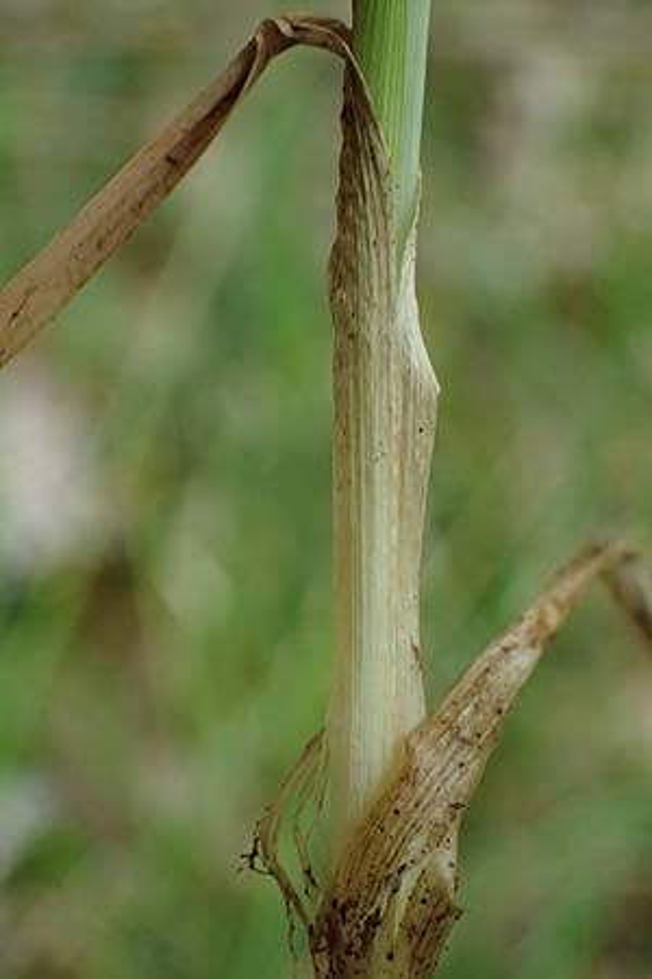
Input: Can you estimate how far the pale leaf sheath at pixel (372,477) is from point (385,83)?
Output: 0.025 m.
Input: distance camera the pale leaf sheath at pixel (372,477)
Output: 0.201 m.
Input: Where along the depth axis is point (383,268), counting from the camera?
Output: 0.199 m.
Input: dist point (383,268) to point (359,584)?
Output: 0.020 m.
